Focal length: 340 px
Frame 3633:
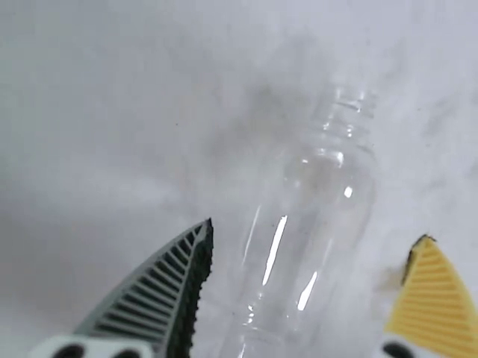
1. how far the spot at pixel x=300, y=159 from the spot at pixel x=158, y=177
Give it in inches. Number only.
2.3
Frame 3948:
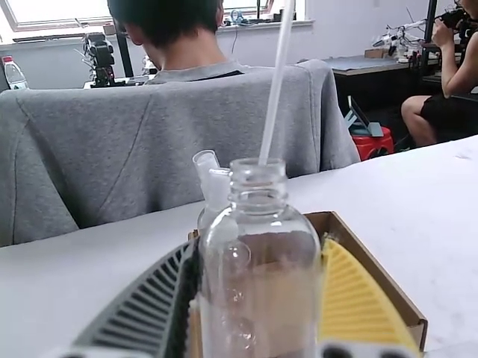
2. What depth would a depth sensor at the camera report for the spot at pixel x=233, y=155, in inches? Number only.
19.3
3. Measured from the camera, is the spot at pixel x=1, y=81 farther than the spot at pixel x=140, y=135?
Yes
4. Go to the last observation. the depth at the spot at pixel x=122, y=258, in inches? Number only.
15.4
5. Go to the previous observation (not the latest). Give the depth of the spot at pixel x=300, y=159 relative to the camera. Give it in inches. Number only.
5.4
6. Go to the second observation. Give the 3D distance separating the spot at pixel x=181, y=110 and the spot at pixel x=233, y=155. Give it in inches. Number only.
3.8
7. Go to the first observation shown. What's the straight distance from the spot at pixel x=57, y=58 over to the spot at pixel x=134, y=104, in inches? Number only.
1.3
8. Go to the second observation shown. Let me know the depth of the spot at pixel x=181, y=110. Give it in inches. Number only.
17.6
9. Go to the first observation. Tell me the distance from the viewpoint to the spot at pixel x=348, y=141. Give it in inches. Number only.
5.3
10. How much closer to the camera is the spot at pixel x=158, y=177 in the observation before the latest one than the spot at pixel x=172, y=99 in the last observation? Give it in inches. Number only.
11.8
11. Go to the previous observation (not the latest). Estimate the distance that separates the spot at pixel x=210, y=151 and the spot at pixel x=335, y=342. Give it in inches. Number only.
4.2
